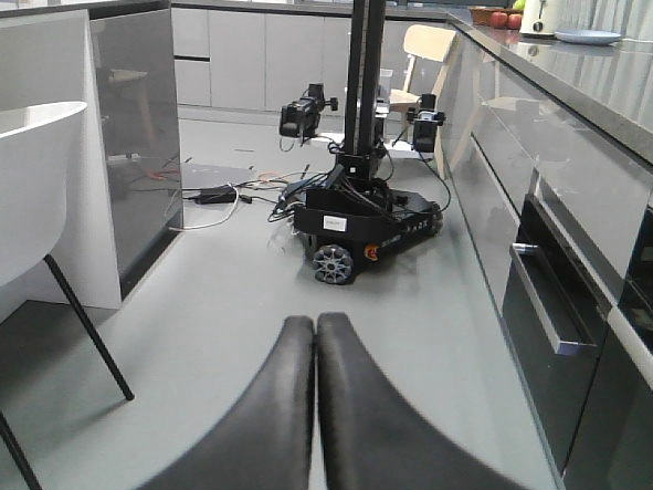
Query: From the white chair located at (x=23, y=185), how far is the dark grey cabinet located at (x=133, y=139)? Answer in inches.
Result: 32.9
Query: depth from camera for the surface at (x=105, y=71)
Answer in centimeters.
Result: 152.2
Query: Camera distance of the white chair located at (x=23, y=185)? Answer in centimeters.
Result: 94.3
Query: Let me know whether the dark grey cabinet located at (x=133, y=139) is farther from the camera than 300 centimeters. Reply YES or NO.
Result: NO
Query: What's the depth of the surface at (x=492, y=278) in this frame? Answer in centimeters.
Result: 183.4
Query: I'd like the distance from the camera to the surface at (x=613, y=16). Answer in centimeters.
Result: 246.8
